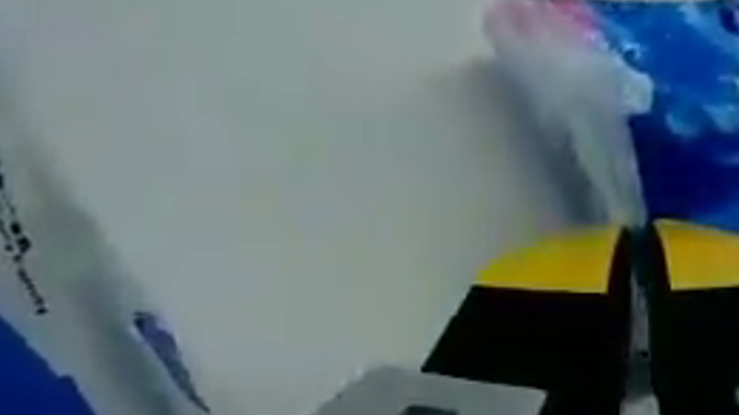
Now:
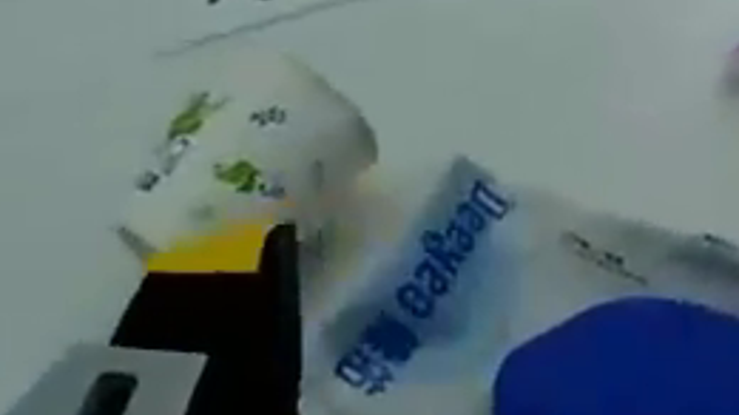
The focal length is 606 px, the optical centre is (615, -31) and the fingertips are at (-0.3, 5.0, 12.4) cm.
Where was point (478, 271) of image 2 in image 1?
out of view
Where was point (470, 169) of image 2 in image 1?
out of view
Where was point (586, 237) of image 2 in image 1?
[7, 174]
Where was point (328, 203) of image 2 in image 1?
out of view
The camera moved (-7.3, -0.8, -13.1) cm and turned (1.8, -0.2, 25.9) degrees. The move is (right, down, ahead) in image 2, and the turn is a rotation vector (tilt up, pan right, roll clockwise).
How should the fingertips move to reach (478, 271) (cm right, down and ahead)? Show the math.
Match in image 1: out of view, so can't triangulate
Estimated depth ≈ 17.6 cm
Right of the camera ≈ -4.4 cm
Down from the camera ≈ 9.8 cm
From the fingertips = (right, down, depth) - fingertips = (-4.4, 9.8, 17.6) - (-0.3, 5.0, 12.4) = (-4.1, 4.8, 5.2) cm
Between the fingers? no
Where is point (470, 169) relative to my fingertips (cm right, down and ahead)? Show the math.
Match in image 1: out of view, so can't triangulate
Estimated depth ≈ 20.2 cm
Right of the camera ≈ -5.1 cm
Down from the camera ≈ 7.1 cm
From the fingertips = (right, down, depth) - fingertips = (-5.1, 7.1, 20.2) - (-0.3, 5.0, 12.4) = (-4.8, 2.1, 7.8) cm
Between the fingers? no
